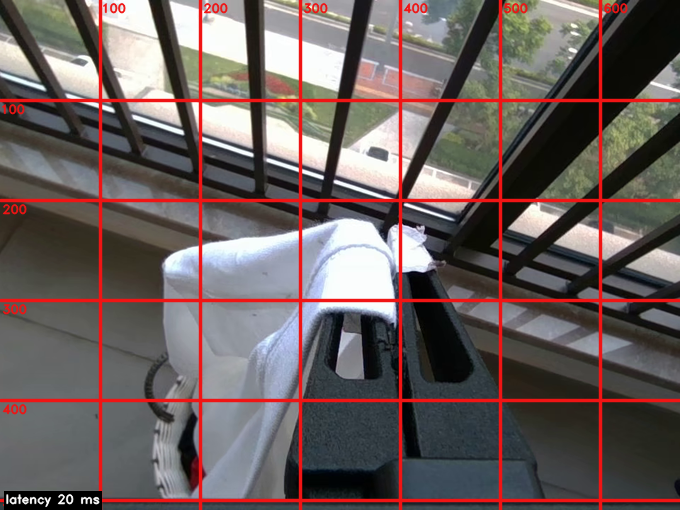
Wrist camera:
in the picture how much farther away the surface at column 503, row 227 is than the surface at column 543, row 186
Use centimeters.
12.7
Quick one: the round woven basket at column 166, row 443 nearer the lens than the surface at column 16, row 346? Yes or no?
yes
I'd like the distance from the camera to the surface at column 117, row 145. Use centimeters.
96.4
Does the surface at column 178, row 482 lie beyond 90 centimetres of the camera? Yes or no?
no
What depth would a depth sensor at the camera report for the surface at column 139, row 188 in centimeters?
99.2
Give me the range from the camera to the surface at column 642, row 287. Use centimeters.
91.1
